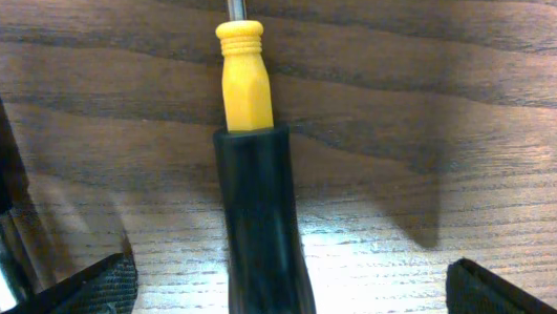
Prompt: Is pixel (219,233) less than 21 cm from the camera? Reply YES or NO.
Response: YES.

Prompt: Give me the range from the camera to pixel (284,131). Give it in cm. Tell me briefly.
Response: Close to 8.1 cm.

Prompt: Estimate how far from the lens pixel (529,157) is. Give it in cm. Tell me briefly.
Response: It's about 9.9 cm away.

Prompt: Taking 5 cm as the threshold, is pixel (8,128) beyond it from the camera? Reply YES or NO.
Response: YES.

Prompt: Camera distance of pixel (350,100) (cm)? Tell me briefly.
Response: Pixel (350,100) sits about 9.3 cm away.

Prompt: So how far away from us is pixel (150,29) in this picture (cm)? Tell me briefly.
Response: It's about 8.6 cm away.

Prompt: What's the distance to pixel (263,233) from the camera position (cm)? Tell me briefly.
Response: The camera is 8.2 cm from pixel (263,233).

